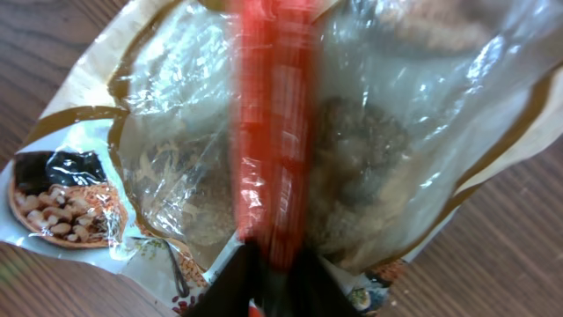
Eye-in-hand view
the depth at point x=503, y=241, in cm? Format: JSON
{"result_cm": 10.5}
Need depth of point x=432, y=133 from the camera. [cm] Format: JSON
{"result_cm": 9.4}
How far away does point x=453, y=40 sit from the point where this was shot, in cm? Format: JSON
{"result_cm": 9.4}
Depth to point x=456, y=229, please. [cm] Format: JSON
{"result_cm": 10.8}
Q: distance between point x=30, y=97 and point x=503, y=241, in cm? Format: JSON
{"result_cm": 22.0}
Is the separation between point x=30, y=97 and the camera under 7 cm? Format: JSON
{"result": false}
